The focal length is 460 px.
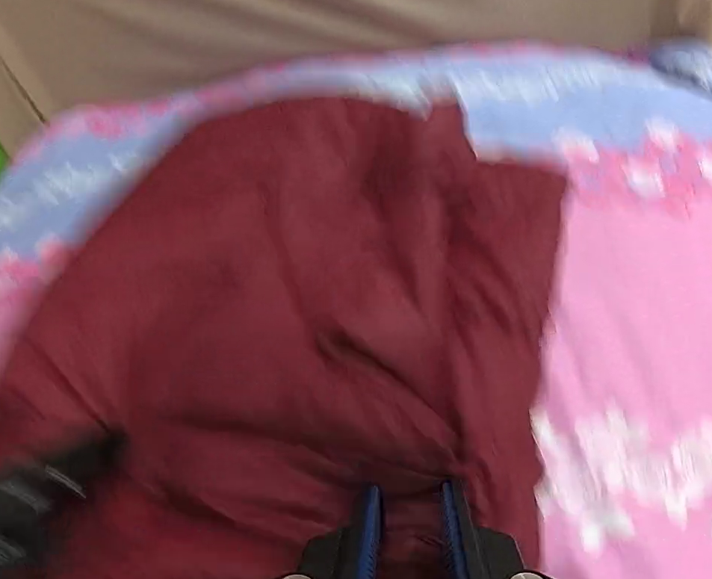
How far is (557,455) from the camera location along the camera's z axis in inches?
6.55

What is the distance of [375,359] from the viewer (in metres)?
0.161

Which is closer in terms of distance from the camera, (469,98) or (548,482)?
(548,482)

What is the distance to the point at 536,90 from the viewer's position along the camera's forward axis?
49.7 cm

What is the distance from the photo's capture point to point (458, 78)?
0.544 meters

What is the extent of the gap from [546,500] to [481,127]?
0.403m

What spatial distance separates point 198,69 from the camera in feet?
2.081

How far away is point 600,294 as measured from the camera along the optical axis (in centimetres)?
24.3

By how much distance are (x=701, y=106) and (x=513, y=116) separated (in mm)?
242

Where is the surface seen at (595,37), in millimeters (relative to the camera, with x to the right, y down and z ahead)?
(329, -395, 552)

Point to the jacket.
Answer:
(275, 299)

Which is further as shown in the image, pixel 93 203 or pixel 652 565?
pixel 93 203

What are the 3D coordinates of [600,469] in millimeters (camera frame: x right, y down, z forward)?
(98, 69, 157)

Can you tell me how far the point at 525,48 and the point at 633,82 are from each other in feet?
0.569

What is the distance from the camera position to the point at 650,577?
116mm

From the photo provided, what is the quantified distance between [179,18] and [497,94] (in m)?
0.457

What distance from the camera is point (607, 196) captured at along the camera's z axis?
1.097 ft

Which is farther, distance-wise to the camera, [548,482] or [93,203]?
[93,203]
